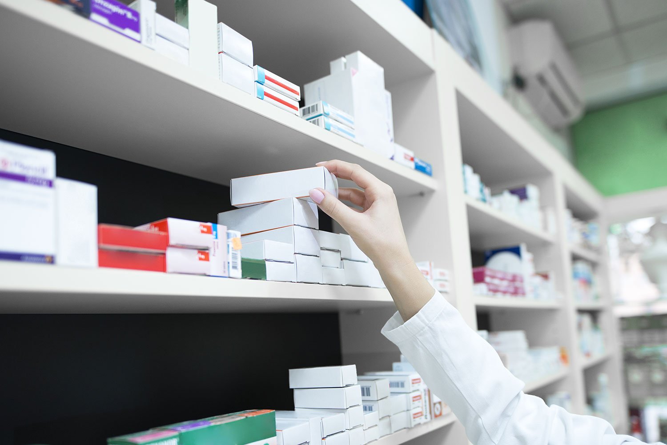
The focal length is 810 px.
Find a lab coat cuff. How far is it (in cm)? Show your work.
Position in the image: (414, 322)
Endpoints: (387, 338), (446, 300)
Span in the image = sqrt((446 - 387)^2 + (338 - 300)^2) = 70 px
Actual span: about 9.8 cm
Distance = focal length * actual span / span in the image = 810 * 9.8 / 70 = 113.4 cm
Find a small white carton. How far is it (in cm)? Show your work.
Position in the image: (281, 185)
Endpoints: (229, 192), (336, 178)
Span in the image = sqrt((336 - 229)^2 + (192 - 178)^2) = 108 px
Actual span: about 15.1 cm
Distance = focal length * actual span / span in the image = 810 * 15.1 / 108 = 113.2 cm
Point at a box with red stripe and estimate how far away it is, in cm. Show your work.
Position in the image: (277, 83)
Endpoints: (253, 70), (300, 96)
Span in the image = sqrt((300 - 253)^2 + (96 - 70)^2) = 54 px
Actual span: about 7.5 cm
Distance = focal length * actual span / span in the image = 810 * 7.5 / 54 = 112.5 cm
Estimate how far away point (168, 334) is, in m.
1.205
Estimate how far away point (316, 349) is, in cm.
153.5
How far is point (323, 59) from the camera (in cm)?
145.0
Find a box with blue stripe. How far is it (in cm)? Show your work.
Position in the image: (334, 126)
Endpoints: (311, 118), (354, 135)
Span in the image = sqrt((354 - 311)^2 + (135 - 118)^2) = 46 px
Actual span: about 7.0 cm
Distance = focal length * actual span / span in the image = 810 * 7.0 / 46 = 123.3 cm
